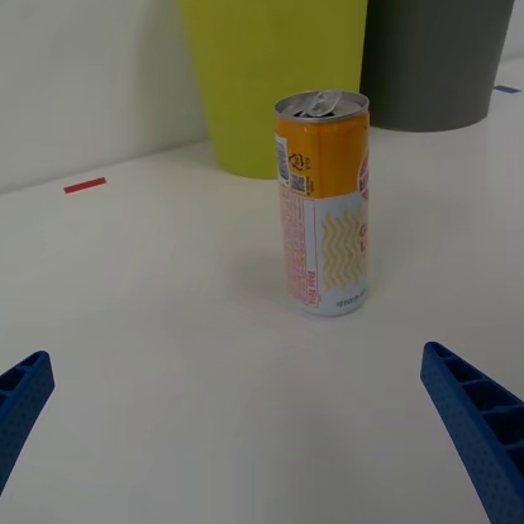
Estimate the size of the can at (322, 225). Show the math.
Actual size ≈ 13.7 cm
Endpoints: (322, 91), (322, 314)
Size in pixels = 314 − 91 = 223 px
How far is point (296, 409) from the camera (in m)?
0.254
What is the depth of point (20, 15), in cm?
49.6
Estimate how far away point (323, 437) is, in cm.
23.7
